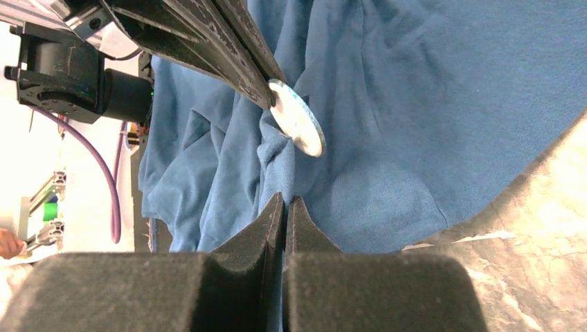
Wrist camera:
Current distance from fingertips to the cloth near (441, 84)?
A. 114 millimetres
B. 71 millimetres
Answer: A
